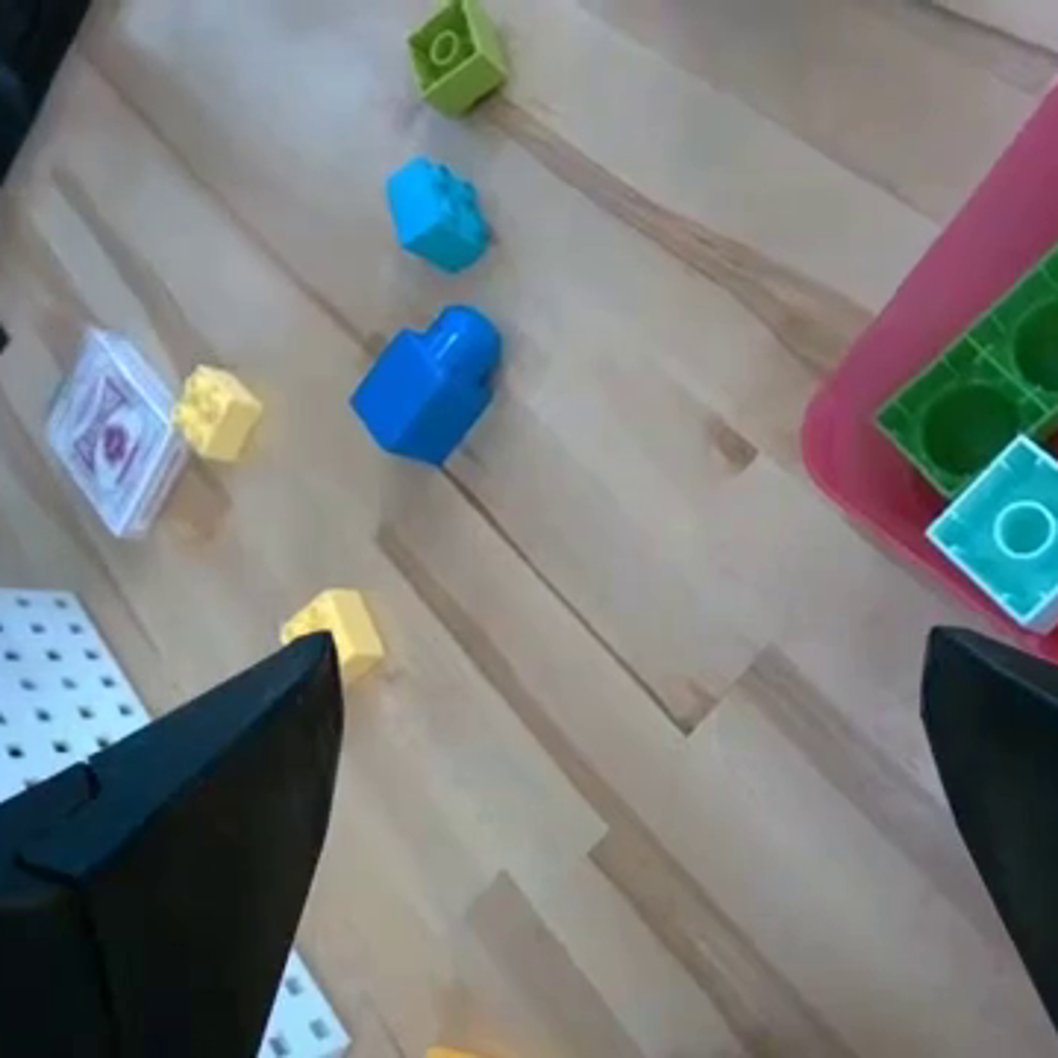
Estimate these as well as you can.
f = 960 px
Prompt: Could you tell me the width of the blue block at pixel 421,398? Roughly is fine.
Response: 0.04 meters

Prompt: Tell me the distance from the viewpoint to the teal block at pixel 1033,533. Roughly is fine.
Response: 0.21 meters

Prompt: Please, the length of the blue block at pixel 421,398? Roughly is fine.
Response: 0.06 meters

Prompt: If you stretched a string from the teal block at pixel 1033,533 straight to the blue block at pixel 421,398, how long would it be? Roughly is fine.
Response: 0.22 meters

